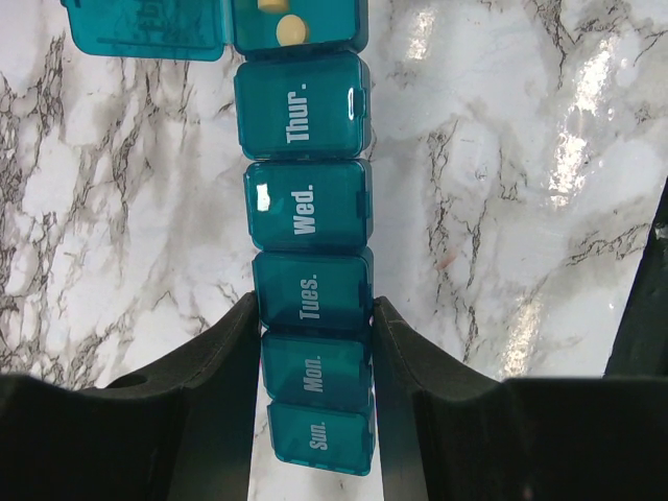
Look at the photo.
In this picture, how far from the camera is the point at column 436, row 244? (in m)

0.223

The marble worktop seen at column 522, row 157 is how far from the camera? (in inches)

8.4

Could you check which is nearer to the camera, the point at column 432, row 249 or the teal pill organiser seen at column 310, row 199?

teal pill organiser seen at column 310, row 199

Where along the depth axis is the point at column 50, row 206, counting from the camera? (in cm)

27.9

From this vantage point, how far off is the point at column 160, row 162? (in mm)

260

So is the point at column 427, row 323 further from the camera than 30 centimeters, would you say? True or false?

false

